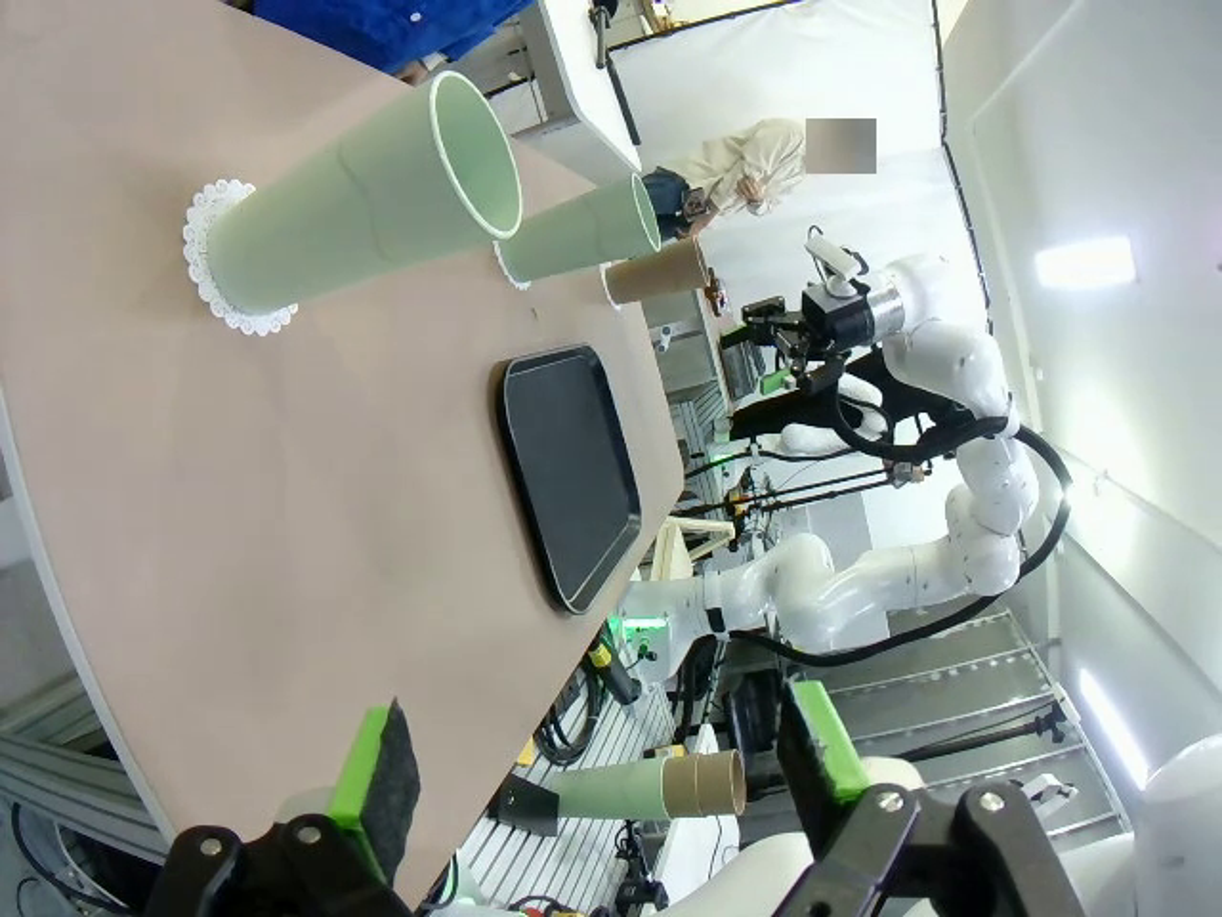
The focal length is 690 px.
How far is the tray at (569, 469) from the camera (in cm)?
80.9
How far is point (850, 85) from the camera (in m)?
3.36
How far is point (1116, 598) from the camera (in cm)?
288.9
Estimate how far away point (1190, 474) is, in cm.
219.5
